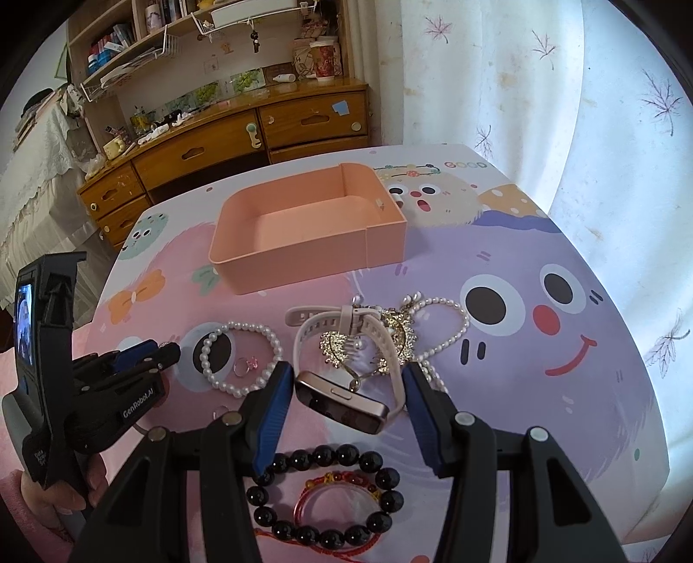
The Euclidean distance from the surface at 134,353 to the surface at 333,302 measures 7.4 in.
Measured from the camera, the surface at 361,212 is 11.8 in away.
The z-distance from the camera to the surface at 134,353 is 6.7 in.
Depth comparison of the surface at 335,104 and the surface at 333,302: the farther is the surface at 335,104.
